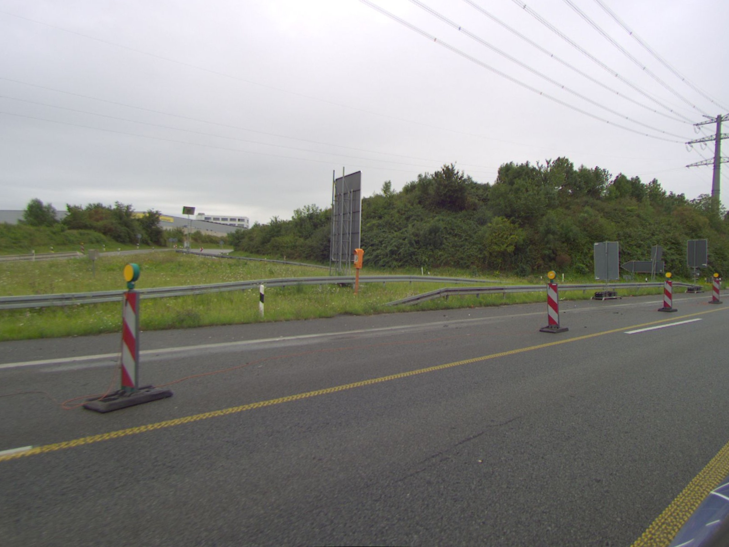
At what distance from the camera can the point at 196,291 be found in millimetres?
15380

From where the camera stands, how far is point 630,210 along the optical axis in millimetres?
67387

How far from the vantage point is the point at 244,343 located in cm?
860

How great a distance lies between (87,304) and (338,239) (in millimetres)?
12811

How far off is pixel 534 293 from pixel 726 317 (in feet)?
29.2

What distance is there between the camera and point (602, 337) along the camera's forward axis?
397 inches

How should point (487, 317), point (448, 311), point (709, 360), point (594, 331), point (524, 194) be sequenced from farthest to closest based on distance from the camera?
1. point (524, 194)
2. point (448, 311)
3. point (487, 317)
4. point (594, 331)
5. point (709, 360)

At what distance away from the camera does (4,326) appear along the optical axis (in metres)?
9.69

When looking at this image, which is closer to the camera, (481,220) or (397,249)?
(397,249)

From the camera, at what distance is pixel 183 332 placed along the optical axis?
10.0m

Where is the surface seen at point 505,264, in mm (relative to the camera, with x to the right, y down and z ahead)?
(16819, -1013, 54049)

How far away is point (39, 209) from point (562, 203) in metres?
87.7

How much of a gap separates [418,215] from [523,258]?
52.4 ft

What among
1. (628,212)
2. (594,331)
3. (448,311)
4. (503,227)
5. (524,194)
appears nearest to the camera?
(594,331)

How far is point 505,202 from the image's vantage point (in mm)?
57197

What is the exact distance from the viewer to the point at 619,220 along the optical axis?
64.5 m

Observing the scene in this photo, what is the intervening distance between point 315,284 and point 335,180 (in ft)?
20.0

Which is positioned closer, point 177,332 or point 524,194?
point 177,332

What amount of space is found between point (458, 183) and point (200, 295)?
5387 cm

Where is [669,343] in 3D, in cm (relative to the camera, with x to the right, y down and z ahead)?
(623, 136, 928)

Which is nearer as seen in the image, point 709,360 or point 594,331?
point 709,360

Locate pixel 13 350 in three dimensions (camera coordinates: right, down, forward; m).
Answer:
(-6.12, 1.29, 7.88)

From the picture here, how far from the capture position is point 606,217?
56516 mm
